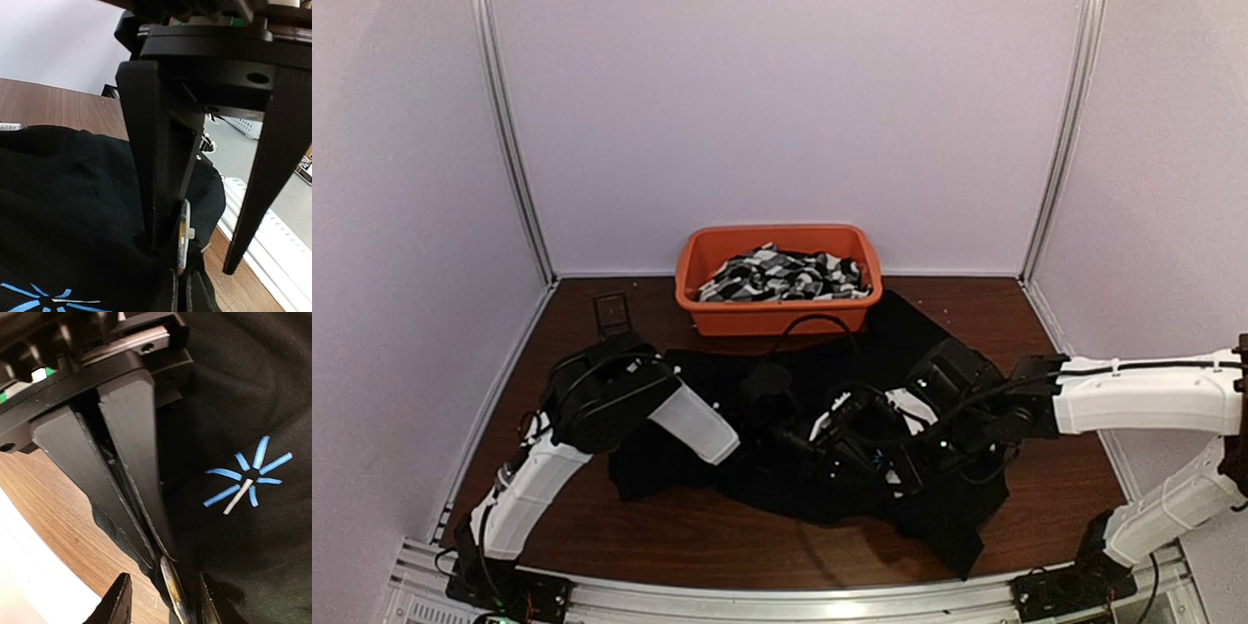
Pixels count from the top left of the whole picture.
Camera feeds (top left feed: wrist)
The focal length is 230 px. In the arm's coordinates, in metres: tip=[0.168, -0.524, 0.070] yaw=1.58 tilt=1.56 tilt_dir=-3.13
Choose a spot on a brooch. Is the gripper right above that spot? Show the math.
Brooch: pixel (183, 235)
Where the gripper would land: (182, 280)
Error right in the picture ≈ -0.007 m
Error up in the picture ≈ 0.010 m
Picture right, in the arm's axes = (cos(yaw), sin(yaw)) = (cos(1.58), sin(1.58)) = (-0.009, 1.000)
Picture up, in the arm's axes = (-sin(yaw), cos(yaw)) = (-1.000, -0.009)
Move = error right × picture right + error up × picture up = -0.007 × (-0.009, 1.000) + 0.010 × (-1.000, -0.009) = (-0.010, -0.007) m
Goal = tip + move = (0.168, -0.524) + (-0.010, -0.007) = (0.158, -0.531) m
Length of the move = √((-0.010)² + (-0.007)²) = 0.012 m
Lined up (within 0.02 m)? 0.012 < 0.02, so yes
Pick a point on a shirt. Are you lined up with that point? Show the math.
Shirt: pixel (34, 194)
Where the gripper would land: (182, 280)
Error right in the picture ≈ -0.105 m
Error up in the picture ≈ 0.069 m
Picture right, in the arm's axes = (cos(yaw), sin(yaw)) = (cos(1.58), sin(1.58)) = (-0.009, 1.000)
Picture up, in the arm's axes = (-sin(yaw), cos(yaw)) = (-1.000, -0.009)
Move = error right × picture right + error up × picture up = -0.105 × (-0.009, 1.000) + 0.069 × (-1.000, -0.009) = (-0.068, -0.106) m
Goal = tip + move = (0.168, -0.524) + (-0.068, -0.106) = (0.100, -0.630) m
Length of the move = √((-0.068)² + (-0.106)²) = 0.126 m
Lined up (within 0.02 m)? 0.126 ≥ 0.02, so no
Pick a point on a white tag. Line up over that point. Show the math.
White tag: pixel (7, 125)
Where the gripper would land: (182, 280)
Error right in the picture ≈ -0.176 m
Error up in the picture ≈ 0.120 m
Picture right, in the arm's axes = (cos(yaw), sin(yaw)) = (cos(1.58), sin(1.58)) = (-0.009, 1.000)
Picture up, in the arm's axes = (-sin(yaw), cos(yaw)) = (-1.000, -0.009)
Move = error right × picture right + error up × picture up = -0.176 × (-0.009, 1.000) + 0.120 × (-1.000, -0.009) = (-0.118, -0.177) m
Goal = tip + move = (0.168, -0.524) + (-0.118, -0.177) = (0.050, -0.701) m
Length of the move = √((-0.118)² + (-0.177)²) = 0.213 m
Already lined up (within 0.02 m)? 0.213 ≥ 0.02, so no
